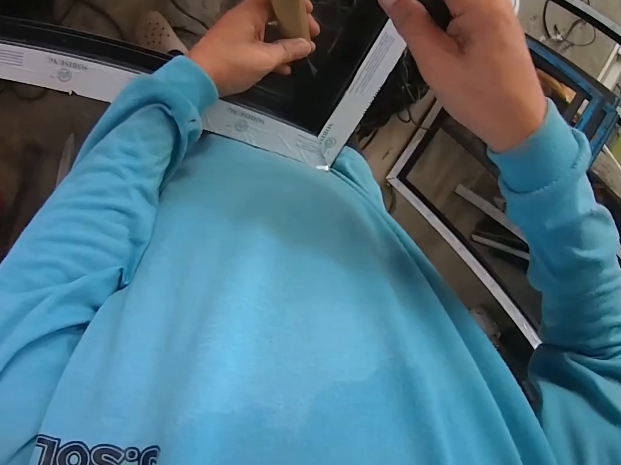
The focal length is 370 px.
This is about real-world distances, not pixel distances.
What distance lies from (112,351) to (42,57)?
29.0cm

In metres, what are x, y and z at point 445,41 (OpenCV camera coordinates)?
(0.079, -0.104, 0.173)

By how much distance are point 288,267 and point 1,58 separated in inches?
13.75

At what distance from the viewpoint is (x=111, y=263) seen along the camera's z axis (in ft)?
0.789

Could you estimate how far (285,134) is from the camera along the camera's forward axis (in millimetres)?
410

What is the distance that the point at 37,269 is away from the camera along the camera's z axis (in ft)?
0.664

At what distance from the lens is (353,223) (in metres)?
0.288

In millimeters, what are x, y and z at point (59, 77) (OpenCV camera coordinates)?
(-236, -156, 269)

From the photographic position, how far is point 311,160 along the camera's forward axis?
0.443 meters

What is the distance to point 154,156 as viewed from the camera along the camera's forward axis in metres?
0.252

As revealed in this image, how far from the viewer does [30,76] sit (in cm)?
25.3

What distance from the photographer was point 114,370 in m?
0.171

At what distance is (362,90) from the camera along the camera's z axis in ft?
1.305

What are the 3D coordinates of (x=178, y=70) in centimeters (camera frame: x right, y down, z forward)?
(-10.2, -13.2, 25.9)

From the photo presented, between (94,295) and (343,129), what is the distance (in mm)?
326

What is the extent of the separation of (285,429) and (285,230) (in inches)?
5.26

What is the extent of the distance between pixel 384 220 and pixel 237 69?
0.187m
